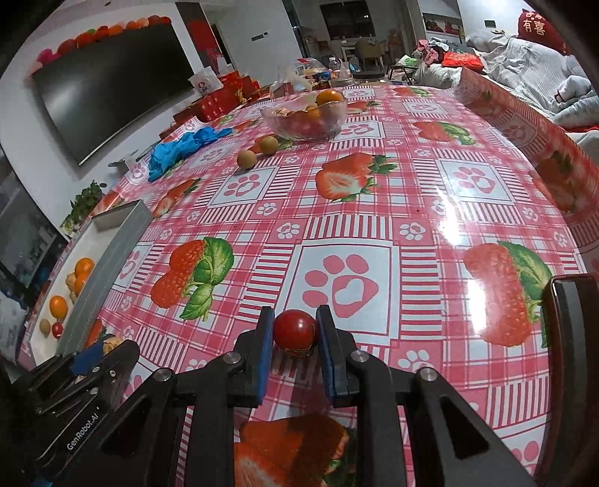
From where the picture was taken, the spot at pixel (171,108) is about 1939 mm away.
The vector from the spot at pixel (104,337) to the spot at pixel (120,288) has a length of 78 mm.
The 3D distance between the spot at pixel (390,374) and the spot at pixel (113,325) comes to 248 mm.
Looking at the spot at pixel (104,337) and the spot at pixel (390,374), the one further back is the spot at pixel (104,337).
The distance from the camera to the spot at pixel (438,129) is 240 mm.
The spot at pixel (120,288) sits 212 mm from the camera.
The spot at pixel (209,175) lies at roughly 313 mm from the camera.
